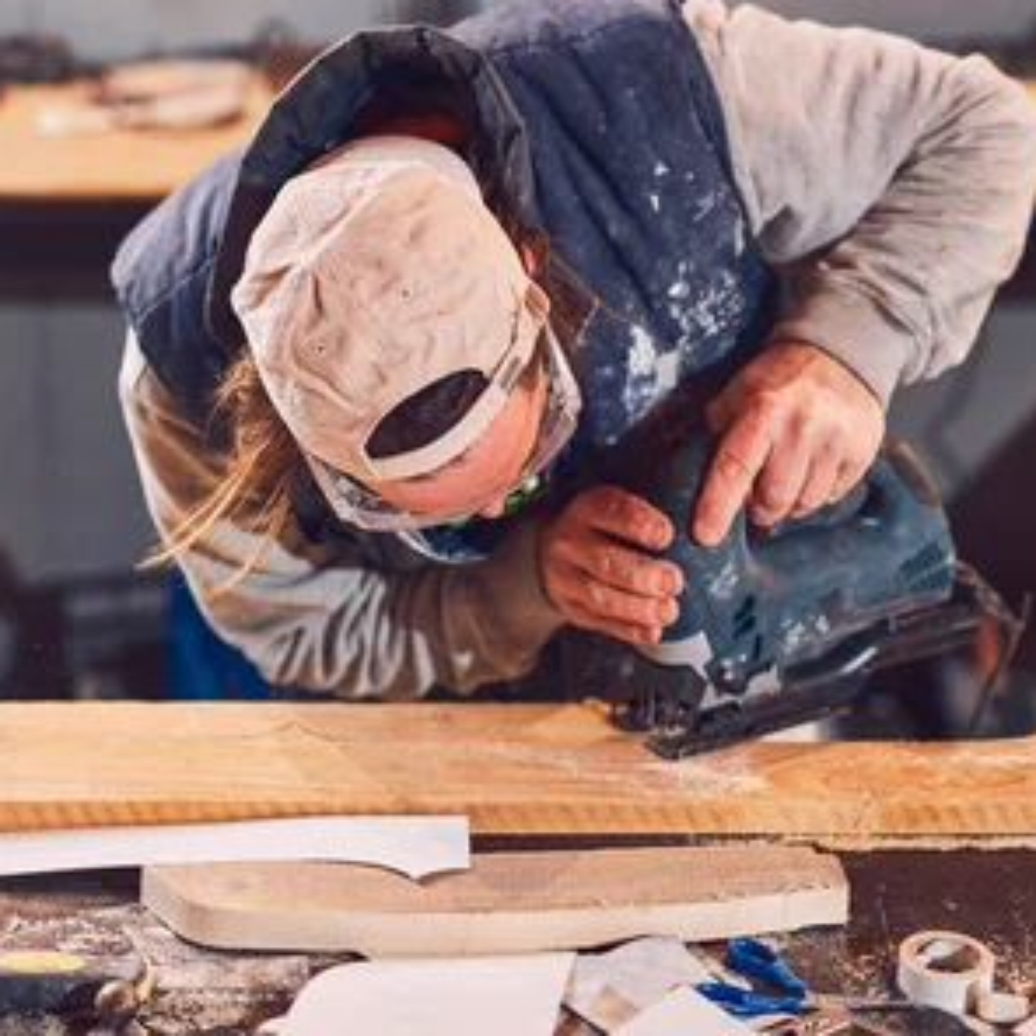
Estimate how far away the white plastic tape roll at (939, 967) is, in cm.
136.7
